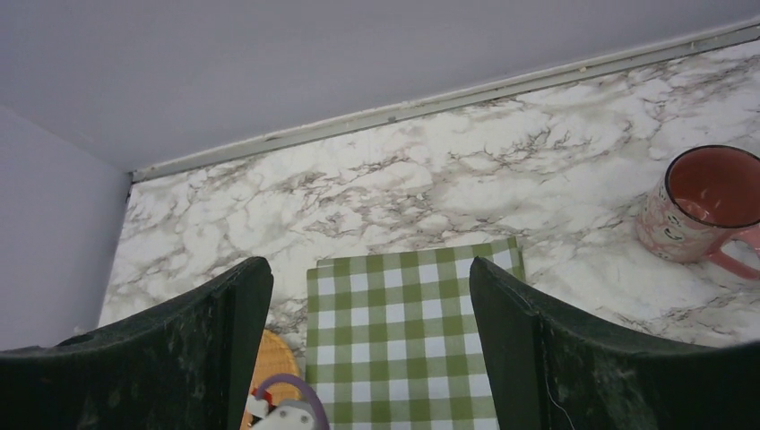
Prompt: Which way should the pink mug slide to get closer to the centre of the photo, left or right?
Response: left

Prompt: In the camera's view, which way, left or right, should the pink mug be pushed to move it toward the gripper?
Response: left

